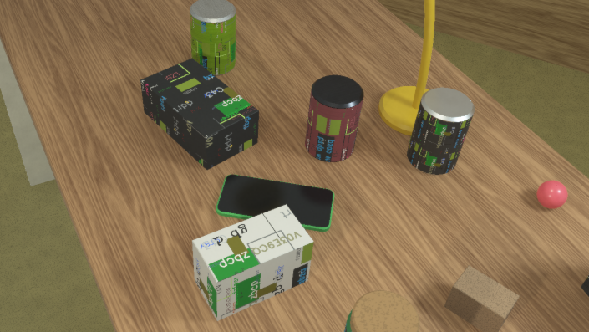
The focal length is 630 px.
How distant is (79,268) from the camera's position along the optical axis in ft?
6.229

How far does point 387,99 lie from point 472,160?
166mm

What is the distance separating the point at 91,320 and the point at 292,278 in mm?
1206

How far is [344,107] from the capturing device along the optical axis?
85.8cm

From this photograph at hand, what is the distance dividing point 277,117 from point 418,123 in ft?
0.749

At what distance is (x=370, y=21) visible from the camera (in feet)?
4.020

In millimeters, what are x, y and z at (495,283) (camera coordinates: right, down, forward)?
(236, 137, 745)

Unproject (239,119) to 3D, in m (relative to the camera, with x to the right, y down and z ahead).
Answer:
(-0.078, -0.066, 0.890)

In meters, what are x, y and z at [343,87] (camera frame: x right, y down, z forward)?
(0.069, -0.110, 0.885)

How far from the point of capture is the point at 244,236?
0.722 metres

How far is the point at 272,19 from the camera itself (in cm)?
120.4

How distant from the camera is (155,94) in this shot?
91.9 centimetres

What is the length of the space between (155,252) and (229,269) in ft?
0.483

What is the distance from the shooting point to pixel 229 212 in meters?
0.839

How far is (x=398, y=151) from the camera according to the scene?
96.2 cm

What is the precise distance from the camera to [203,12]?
999mm
